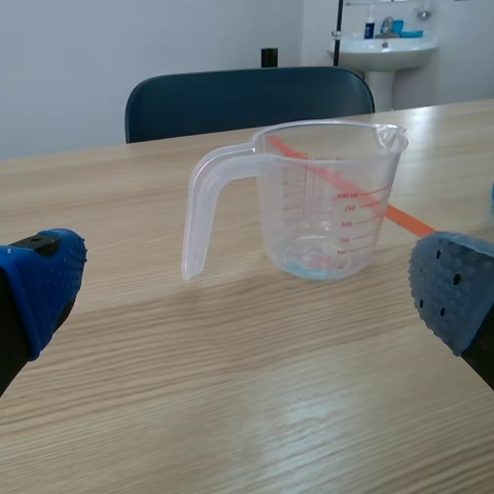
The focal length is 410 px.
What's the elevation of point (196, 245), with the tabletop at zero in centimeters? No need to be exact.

3

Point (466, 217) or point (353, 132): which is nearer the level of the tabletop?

point (466, 217)

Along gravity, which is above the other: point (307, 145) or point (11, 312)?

point (11, 312)

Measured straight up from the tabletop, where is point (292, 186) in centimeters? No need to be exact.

7

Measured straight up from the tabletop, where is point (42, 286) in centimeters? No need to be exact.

10

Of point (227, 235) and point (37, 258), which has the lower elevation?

point (227, 235)

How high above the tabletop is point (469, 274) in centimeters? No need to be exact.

10

